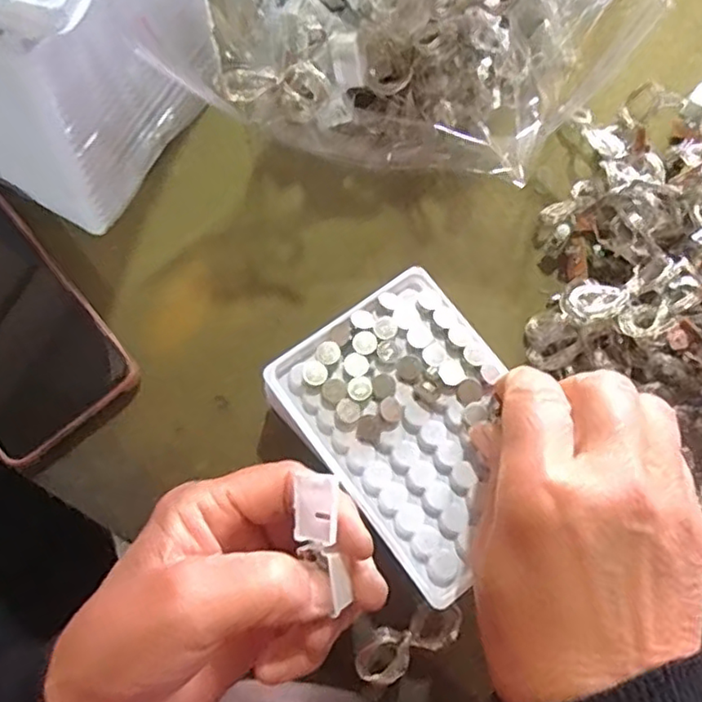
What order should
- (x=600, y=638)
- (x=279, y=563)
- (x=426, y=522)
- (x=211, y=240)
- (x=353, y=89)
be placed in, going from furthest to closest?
(x=211, y=240) > (x=353, y=89) > (x=426, y=522) > (x=279, y=563) > (x=600, y=638)

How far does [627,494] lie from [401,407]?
11.3cm

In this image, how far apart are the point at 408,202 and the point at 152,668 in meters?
0.264

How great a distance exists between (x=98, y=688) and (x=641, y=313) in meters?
0.273

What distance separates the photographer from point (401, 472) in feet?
0.924

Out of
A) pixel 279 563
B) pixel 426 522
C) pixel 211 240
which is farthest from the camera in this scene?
pixel 211 240

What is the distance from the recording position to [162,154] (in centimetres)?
37.3

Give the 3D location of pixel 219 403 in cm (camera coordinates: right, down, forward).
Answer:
(-6.9, 2.7, 32.8)

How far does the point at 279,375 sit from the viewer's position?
0.296 metres

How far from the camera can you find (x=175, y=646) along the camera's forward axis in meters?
0.214

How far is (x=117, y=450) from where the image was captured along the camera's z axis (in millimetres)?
319

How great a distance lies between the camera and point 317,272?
34.5cm

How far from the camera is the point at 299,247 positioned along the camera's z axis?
14.04 inches

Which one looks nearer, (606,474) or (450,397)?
(606,474)

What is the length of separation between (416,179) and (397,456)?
17.1 centimetres

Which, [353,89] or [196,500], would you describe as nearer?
[196,500]

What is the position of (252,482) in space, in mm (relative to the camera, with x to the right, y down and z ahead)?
(-40, 54, 259)

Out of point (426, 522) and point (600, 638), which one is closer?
point (600, 638)

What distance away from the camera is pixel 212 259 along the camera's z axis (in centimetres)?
35.6

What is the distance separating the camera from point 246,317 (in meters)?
0.341

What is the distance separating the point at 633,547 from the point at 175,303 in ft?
0.827

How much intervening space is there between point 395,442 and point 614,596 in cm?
11.5

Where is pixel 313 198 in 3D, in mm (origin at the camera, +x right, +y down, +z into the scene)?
(-22, -88, 366)
